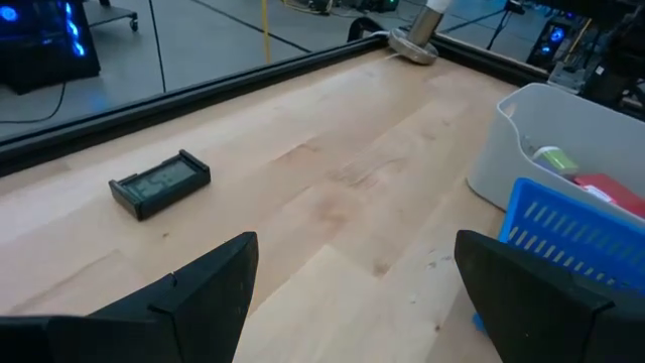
Shift the hand to face the blue basket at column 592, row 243: how much over and up or down? Answer in a sentence.
The planar move that aligns the end effector with the blue basket is 18.0 cm to the right and 6.3 cm down.
Quick one: is the white bin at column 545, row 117 leftward of the tool tip? Yes or no?
No.
So how far away from us is the white bin in this picture? Answer in a sentence.
The white bin is at a depth of 34.2 cm.
